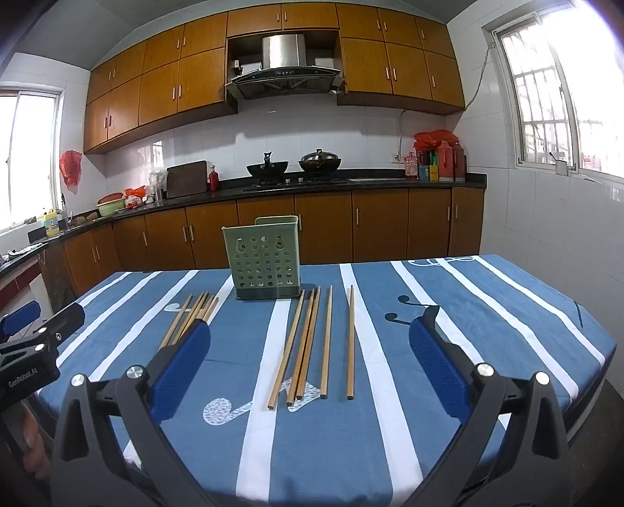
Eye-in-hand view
hey which is further back, the green perforated utensil holder or the spot at <472, 156>
Don't guess: give "missing" if it isn't shown.

The spot at <472, 156>

